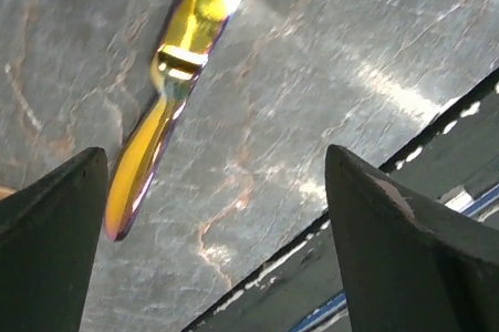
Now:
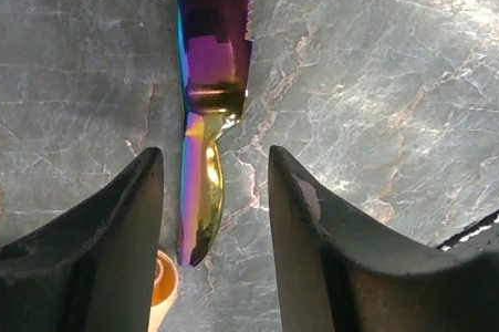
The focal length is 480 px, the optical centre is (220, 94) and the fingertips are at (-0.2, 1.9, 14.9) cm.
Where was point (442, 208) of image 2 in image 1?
[297, 184]
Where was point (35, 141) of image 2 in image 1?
out of view
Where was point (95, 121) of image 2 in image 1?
out of view
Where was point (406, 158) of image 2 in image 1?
[255, 119]
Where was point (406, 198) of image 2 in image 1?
[262, 167]
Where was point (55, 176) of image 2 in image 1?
out of view
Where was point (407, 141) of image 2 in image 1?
[253, 98]
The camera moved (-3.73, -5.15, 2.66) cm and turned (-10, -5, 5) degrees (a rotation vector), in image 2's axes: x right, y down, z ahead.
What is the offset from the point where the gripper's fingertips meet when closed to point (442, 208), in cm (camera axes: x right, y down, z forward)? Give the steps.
Same point in image 1: (297, 184)
Lens distortion: small
With the camera's turn undone = (297, 184) rotated by (10, 5, -5) degrees = (343, 91)
Shift in y = 91 - 208 = -117 px
Pixels from centre = 91 - 94 = -3 px
Depth = (focal length * move down - pixels from centre * move ahead) / shift = (480 * (-5.15) - (-3) * 2.66) / (-117) = (-2472 - (-7.98)) / (-117) = -2464.02 / (-117) = 21.1 cm
Right of the camera = (x - centre x) * depth / focal length = (442 - 220) * 21.1 / 480 = 9.8 cm
Down from the camera = (y - centre y) * depth / focal length = (208 - 94) * 21.1 / 480 = 5.0 cm
From the fingertips = (right, down, depth) - fingertips = (9.8, 5.0, 21.1) - (-0.2, 1.9, 14.9) = (10.0, 3.1, 6.2) cm
If I closed now, would that point be between the fingertips? no
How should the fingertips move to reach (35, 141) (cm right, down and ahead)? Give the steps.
Same point in image 1: out of view, so can't triangulate
Depth by eye: about 15.3 cm
Right of the camera = (x - centre x) * depth / focal length = (35 - 220) * 15.3 / 480 = -5.9 cm
Down from the camera = (y - centre y) * depth / focal length = (141 - 94) * 15.3 / 480 = 1.5 cm
From the fingertips = (right, down, depth) - fingertips = (-5.9, 1.5, 15.3) - (-0.2, 1.9, 14.9) = (-5.7, -0.4, 0.4) cm
If I closed now, would that point be between the fingertips? no
